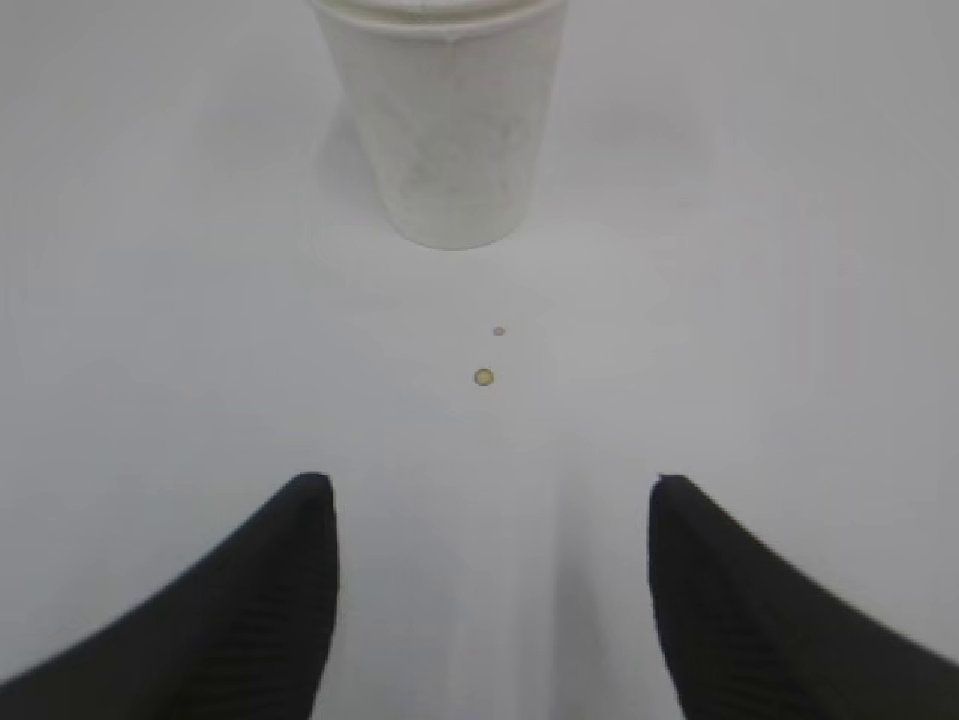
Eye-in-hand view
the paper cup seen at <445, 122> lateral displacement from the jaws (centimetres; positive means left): 1.3
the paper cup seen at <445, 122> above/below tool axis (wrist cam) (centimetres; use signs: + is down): -5.5
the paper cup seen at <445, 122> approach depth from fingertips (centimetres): 11.1
